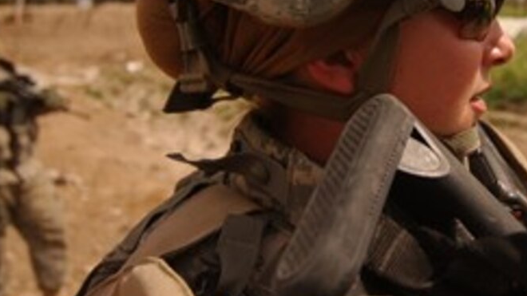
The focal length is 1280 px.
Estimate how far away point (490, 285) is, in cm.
71.5
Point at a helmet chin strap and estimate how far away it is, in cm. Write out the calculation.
Location: (283, 89)
Endpoints: (180, 76), (437, 3)
Size in pixels = sqrt((437 - 180)**2 + (76 - 3)**2) = 267 px
Actual size ~ 19.6 cm
Distance from the camera = focal length * actual size / size in pixels = 1280 * 19.6 / 267 = 94.0 cm
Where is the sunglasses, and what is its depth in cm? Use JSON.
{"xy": [477, 11], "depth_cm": 92.1}
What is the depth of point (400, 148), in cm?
70.3
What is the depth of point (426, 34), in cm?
91.0
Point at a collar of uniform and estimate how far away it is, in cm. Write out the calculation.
Location: (283, 157)
Endpoints: (242, 119), (303, 208)
Size in pixels = sqrt((303 - 242)**2 + (208 - 119)**2) = 108 px
Actual size ~ 7.9 cm
Distance from the camera = focal length * actual size / size in pixels = 1280 * 7.9 / 108 = 93.6 cm
